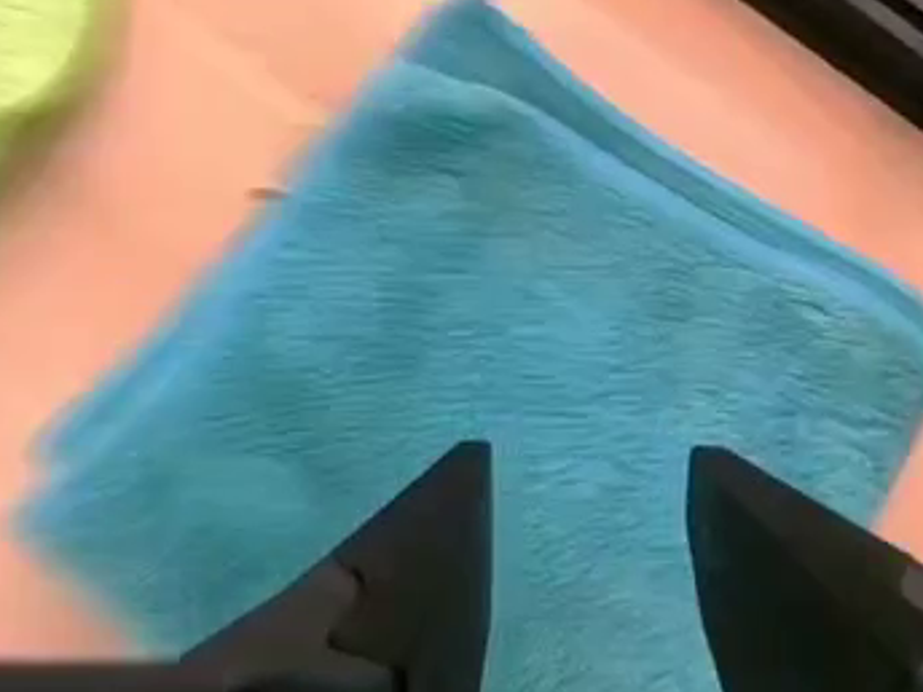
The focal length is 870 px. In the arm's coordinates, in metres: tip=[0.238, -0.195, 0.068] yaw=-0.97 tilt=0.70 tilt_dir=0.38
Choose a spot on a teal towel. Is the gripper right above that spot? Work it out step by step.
Teal towel: pixel (551, 315)
Spot straight below the gripper: (501, 545)
Offset right in the picture: about 0.010 m
Offset up in the picture: about 0.049 m
Picture right, in the arm's axes = (cos(yaw), sin(yaw)) = (cos(-0.97), sin(-0.97)) = (0.565, -0.825)
Picture up, in the arm's axes = (-sin(yaw), cos(yaw)) = (0.825, 0.565)
Move = offset right * picture right + offset up * picture up = 0.010 * (0.565, -0.825) + 0.049 * (0.825, 0.565) = (0.046, 0.019) m
New position = tip + move = (0.238, -0.195) + (0.046, 0.019) = (0.284, -0.176) m
Distance to move = sqrt(0.046^2 + 0.019^2) = 0.050 m
Lined up (within 0.02 m)? 0.050 >= 0.02, so no
